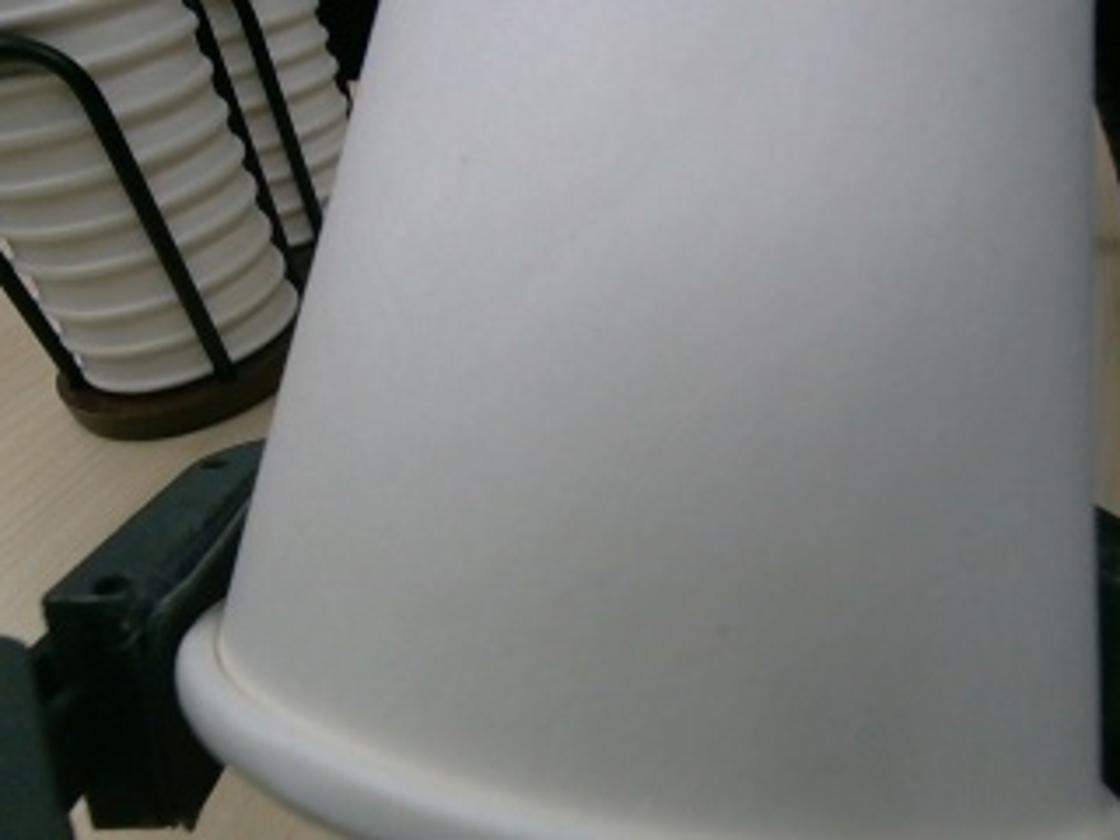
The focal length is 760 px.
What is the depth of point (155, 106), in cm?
22.7
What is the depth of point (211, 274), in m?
0.258
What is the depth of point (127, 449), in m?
0.272
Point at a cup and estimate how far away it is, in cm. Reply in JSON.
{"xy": [701, 400], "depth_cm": 5.3}
